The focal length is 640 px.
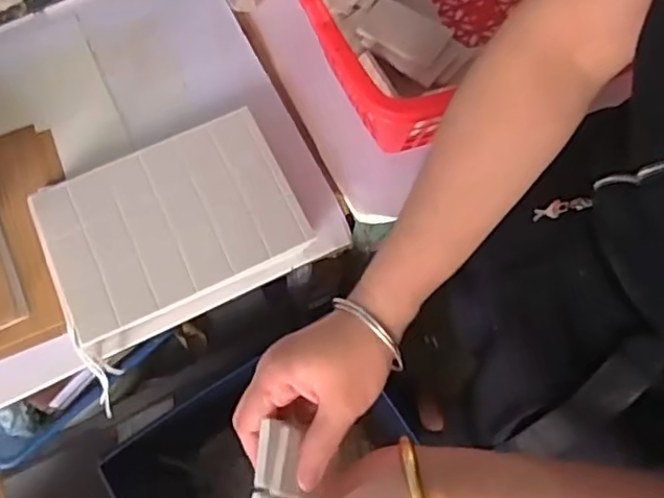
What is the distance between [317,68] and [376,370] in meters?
0.502

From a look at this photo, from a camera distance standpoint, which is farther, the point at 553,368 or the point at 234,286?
the point at 234,286

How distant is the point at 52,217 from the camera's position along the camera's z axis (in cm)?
60.4

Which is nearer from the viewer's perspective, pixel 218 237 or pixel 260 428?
pixel 260 428

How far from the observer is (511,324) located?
0.500 metres

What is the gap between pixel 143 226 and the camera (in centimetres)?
61.4

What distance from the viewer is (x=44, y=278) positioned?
0.641 metres

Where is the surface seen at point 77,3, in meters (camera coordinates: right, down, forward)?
(-0.298, -0.288, 0.724)

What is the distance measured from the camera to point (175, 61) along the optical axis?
72.5cm

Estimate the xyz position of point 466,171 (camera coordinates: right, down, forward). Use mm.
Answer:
(83, -49, 402)

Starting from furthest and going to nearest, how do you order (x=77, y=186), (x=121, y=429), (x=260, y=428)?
(x=121, y=429), (x=77, y=186), (x=260, y=428)

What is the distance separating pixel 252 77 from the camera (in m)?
0.715

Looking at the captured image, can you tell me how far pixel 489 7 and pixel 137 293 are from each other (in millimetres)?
524

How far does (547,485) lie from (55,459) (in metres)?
1.050

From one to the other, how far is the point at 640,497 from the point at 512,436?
14.2 centimetres

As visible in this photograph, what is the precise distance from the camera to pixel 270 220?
2.064 feet

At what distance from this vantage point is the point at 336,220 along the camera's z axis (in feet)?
2.220

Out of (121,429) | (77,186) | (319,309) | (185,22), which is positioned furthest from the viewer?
(319,309)

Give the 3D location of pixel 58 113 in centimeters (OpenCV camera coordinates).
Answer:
(-30.8, -15.3, 69.8)

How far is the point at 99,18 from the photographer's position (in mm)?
732

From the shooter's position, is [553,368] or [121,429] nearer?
[553,368]

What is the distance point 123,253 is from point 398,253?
1.012 ft

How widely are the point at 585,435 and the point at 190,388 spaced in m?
0.931
